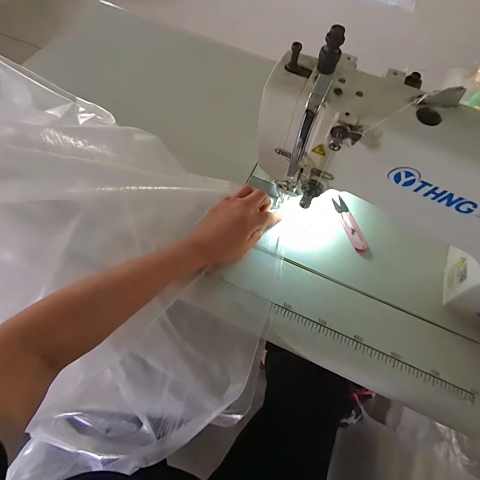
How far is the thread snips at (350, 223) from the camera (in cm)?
49.0
